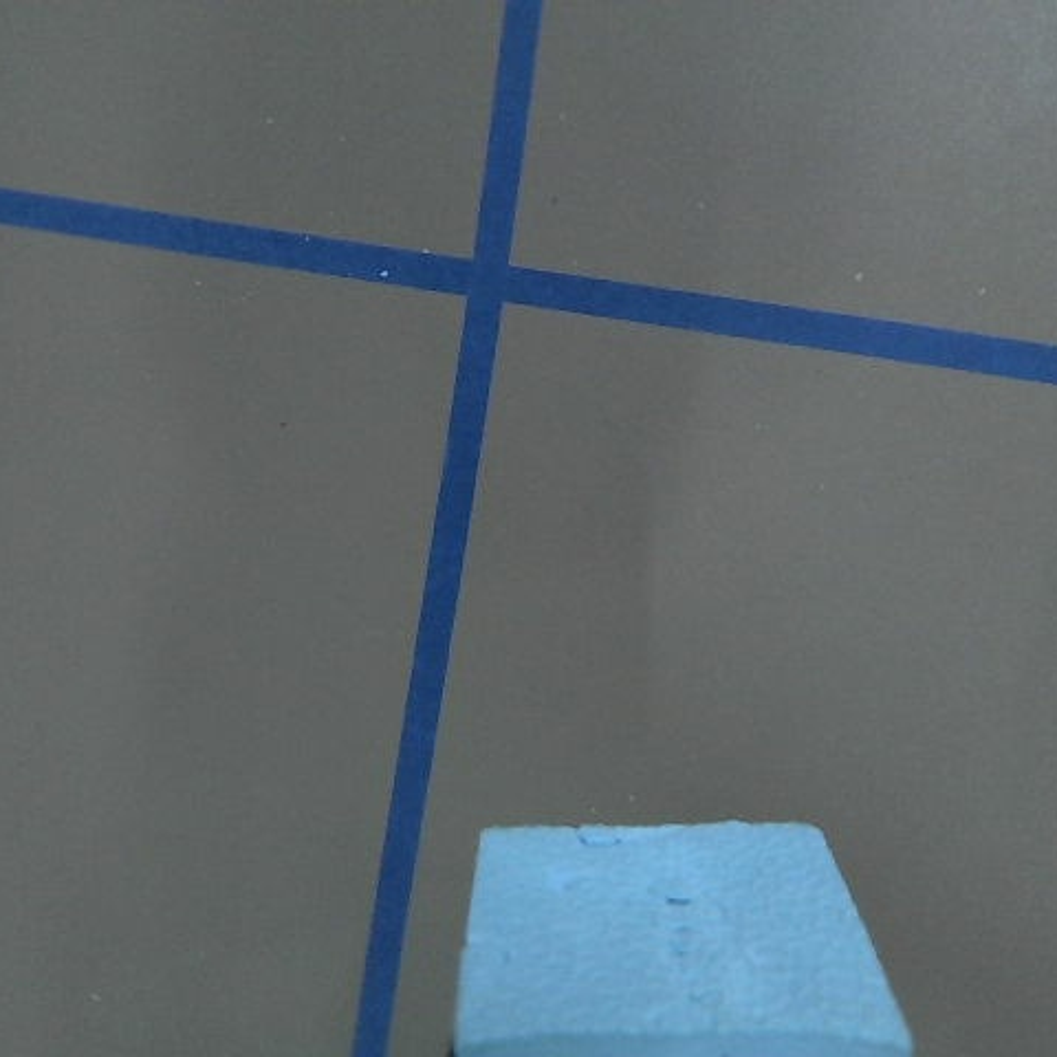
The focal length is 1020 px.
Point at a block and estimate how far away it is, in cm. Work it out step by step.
Location: (617, 941)
Endpoints: (467, 939), (868, 939)
Size in pixels = 868 - 467 = 401 px
Actual size ≈ 4.8 cm
Depth = focal length * actual size / size in pixels = 1020 * 4.8 / 401 = 12.2 cm
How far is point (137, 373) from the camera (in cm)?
28.8
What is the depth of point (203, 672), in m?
0.293
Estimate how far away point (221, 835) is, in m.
0.297
